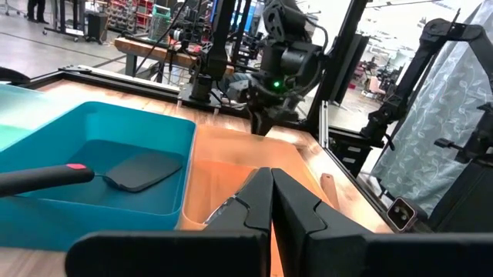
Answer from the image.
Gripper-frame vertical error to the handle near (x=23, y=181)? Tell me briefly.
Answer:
It's 0.049 metres down.
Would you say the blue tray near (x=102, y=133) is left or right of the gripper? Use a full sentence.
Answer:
To bring the tool in line with the blue tray, nudge it left.
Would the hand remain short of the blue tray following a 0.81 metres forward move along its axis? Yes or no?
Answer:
no
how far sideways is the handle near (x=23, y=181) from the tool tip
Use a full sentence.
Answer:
The side offset from the fingertips to the handle near (x=23, y=181) works out to 0.201 metres left.
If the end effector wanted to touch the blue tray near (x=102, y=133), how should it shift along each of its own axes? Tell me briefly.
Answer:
It's 0.277 metres left, 0.086 metres down and 0.329 metres forward.
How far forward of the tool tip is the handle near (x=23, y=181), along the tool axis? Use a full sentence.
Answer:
Counting only the direction the gripper points, the handle near (x=23, y=181) is ahead of the jaw tips by 0.087 metres.
